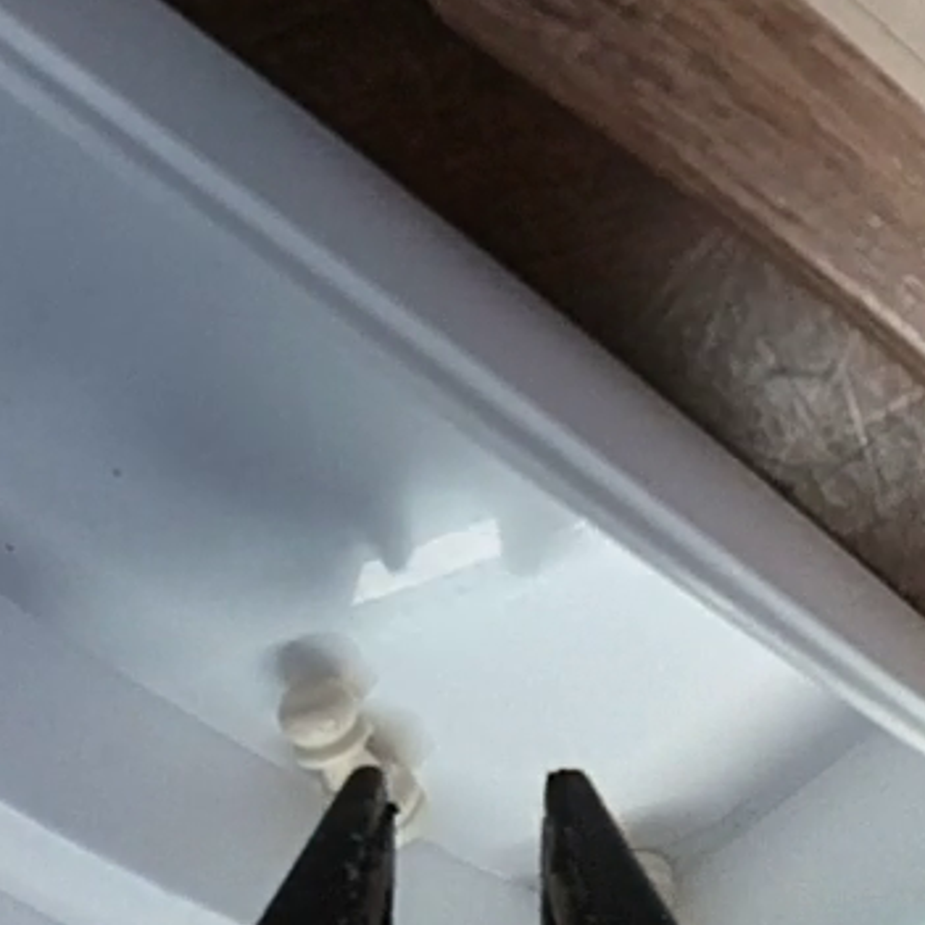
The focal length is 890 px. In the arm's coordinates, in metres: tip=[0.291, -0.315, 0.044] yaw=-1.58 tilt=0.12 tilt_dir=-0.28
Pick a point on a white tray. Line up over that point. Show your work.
White tray: at (43, 388)
Where the gripper would land: (464, 659)
Gap right in the picture ≈ -0.054 m
Gap up in the picture ≈ 0.041 m
Picture right, in the arm's axes = (cos(yaw), sin(yaw)) = (cos(-1.58), sin(-1.58)) = (-0.009, -1.000)
Picture up, in the arm's axes = (-sin(yaw), cos(yaw)) = (1.000, -0.009)
Move = gap right × picture right + gap up × picture up = -0.054 × (-0.009, -1.000) + 0.041 × (1.000, -0.009) = (0.041, 0.054) m
Goal = tip + move = (0.291, -0.315) + (0.041, 0.054) = (0.332, -0.261) m
Length of the move = √(0.041² + 0.054²) = 0.068 m
Lined up to begin with (within 0.02 m)? 0.068 ≥ 0.02, so no
